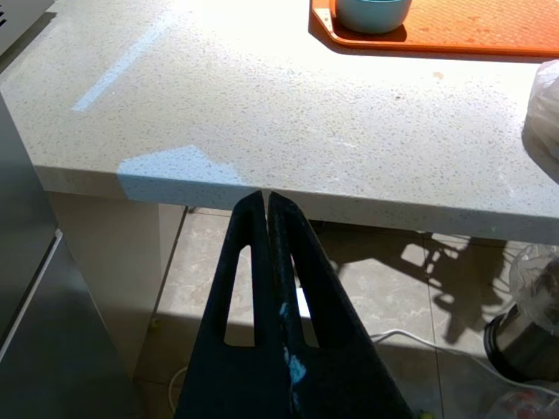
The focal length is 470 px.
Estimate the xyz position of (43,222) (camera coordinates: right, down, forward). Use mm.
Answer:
(-219, 12, 413)

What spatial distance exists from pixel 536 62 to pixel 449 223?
267 mm

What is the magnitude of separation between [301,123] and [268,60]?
122 mm

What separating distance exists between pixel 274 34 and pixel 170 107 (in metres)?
0.189

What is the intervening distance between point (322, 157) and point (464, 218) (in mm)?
133

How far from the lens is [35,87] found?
0.519 metres

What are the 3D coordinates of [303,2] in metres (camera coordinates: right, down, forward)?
(0.030, -0.283, 0.659)

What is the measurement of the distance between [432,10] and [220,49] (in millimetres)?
323

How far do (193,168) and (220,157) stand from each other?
0.096ft

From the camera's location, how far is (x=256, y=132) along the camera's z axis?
0.466m

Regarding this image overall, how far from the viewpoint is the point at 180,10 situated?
0.647 metres

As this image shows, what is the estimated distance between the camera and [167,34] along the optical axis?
598 mm

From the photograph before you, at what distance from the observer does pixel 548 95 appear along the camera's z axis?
492 mm

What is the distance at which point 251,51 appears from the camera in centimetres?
57.0

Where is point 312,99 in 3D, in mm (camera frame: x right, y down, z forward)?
(32, -116, 506)

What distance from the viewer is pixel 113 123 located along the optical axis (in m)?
0.468

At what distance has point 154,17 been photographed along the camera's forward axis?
0.631m

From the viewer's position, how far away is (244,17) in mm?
629
